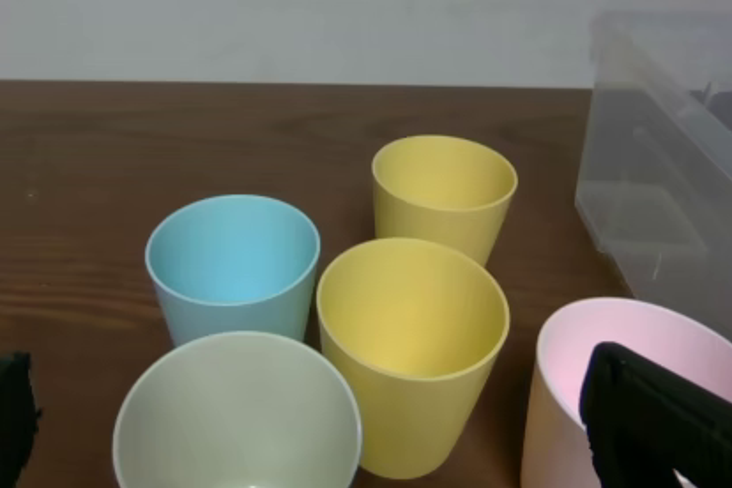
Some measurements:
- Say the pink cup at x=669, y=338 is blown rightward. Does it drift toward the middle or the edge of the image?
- The edge
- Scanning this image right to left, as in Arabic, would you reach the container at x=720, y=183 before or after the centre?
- Before
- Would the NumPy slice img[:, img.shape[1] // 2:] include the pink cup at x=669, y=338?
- Yes
